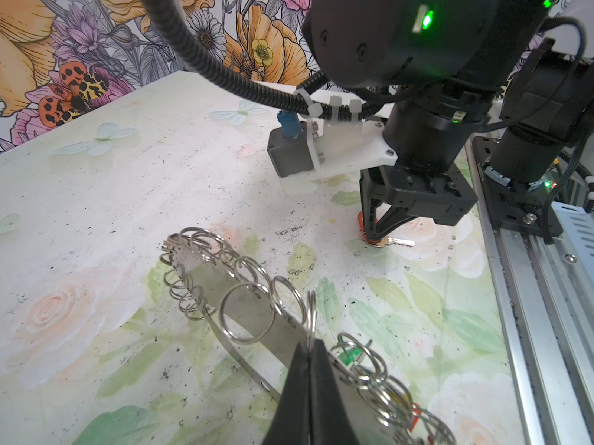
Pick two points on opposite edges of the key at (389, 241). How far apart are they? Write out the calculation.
Actual size ≈ 5.2 cm
Edges: (368, 242), (414, 241)
Size in the image = √((414 - 368)² + (242 - 241)²) = 46 px
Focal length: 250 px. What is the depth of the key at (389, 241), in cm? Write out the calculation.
Depth = focal length · actual size / size in the image = 250 · 5.2 / 46 = 28.3 cm
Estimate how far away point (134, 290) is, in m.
0.24
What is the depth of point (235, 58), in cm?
69.4
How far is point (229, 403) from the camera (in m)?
0.18
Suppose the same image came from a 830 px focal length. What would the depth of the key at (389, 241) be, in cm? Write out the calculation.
Depth = focal length · actual size / size in the image = 830 · 5.2 / 46 = 93.8 cm
